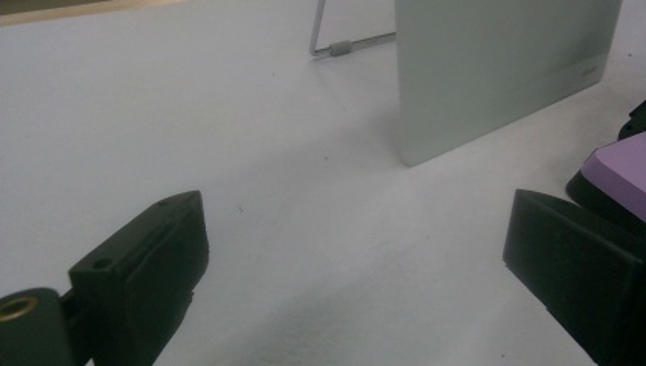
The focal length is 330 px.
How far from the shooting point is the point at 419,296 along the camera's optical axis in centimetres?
14.5

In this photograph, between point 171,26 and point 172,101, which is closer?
point 172,101

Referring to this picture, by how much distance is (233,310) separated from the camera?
139 millimetres

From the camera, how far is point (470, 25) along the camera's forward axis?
18.0 centimetres

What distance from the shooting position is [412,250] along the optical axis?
161mm

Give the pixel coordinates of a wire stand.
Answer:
[335, 48]

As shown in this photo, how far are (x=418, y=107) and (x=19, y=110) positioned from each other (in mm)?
266

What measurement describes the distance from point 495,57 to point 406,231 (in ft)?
0.403

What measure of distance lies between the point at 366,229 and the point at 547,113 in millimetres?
179

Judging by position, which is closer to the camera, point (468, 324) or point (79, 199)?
point (468, 324)

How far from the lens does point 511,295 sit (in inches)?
5.76

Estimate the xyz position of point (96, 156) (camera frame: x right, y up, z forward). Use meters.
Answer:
(-0.137, 0.016, 0.198)

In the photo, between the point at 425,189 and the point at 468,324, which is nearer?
the point at 468,324

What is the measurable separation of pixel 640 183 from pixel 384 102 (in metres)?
0.151

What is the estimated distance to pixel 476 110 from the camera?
0.209 meters

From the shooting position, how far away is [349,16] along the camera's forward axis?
357mm

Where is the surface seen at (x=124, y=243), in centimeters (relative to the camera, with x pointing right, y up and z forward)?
(-4.1, -1.2, 6.7)

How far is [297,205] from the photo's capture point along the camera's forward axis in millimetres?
178
